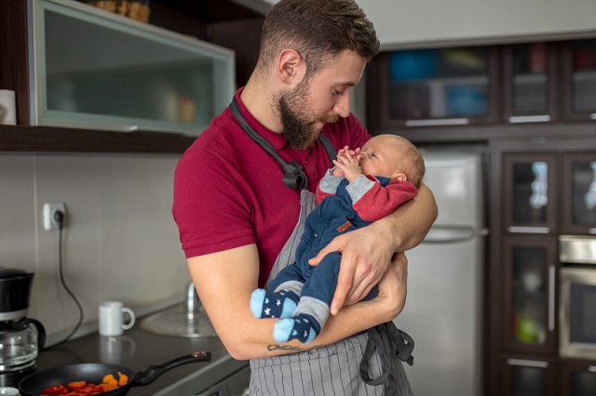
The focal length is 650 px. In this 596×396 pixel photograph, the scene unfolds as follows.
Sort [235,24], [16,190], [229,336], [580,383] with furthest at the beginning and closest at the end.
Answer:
[580,383] → [235,24] → [16,190] → [229,336]

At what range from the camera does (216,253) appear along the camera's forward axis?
1.19m

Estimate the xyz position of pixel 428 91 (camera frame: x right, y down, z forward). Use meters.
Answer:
(0.78, -0.64, 3.86)

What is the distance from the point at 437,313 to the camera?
11.5ft

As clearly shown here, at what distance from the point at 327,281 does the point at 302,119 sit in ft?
1.22

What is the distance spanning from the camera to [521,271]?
12.2 ft

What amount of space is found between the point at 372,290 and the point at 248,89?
0.52 meters

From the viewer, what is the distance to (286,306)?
1.17 m

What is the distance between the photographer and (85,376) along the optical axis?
1.88m

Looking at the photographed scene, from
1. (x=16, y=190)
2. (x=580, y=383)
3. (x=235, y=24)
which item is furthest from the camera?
(x=580, y=383)

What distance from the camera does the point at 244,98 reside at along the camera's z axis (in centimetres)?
144

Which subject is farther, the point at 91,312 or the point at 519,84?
the point at 519,84

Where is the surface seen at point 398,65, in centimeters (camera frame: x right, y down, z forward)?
(60, -80, 390)

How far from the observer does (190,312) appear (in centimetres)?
261

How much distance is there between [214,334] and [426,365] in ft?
5.15

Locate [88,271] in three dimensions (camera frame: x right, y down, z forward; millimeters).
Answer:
(-766, 270, 2361)

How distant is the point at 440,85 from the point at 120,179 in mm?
2108

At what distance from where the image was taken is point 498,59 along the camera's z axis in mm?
3717

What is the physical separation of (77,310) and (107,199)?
426mm

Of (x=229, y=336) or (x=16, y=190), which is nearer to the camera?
(x=229, y=336)

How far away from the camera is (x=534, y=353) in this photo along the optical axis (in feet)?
12.0

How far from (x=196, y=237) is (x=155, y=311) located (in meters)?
1.63

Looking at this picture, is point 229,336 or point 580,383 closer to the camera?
point 229,336
